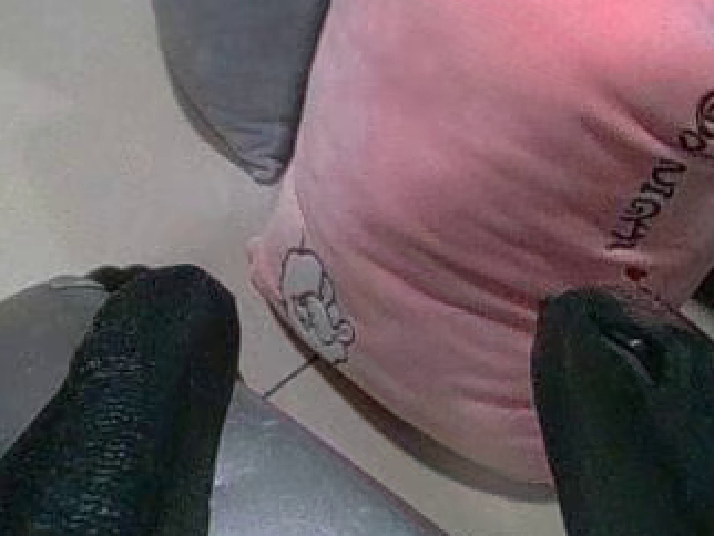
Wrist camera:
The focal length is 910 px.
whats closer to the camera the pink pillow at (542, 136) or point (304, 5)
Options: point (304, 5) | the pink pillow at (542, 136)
the pink pillow at (542, 136)
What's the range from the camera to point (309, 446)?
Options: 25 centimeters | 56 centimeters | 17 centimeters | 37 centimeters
17 centimeters
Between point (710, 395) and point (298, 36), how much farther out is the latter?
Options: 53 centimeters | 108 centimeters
53 centimeters
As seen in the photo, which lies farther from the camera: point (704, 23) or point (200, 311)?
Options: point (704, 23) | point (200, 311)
point (704, 23)
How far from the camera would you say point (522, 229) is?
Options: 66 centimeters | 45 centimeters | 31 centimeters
45 centimeters
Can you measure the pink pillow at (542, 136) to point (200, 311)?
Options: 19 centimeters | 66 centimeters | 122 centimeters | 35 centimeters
35 centimeters
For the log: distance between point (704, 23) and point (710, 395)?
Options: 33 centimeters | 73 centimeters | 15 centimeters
33 centimeters
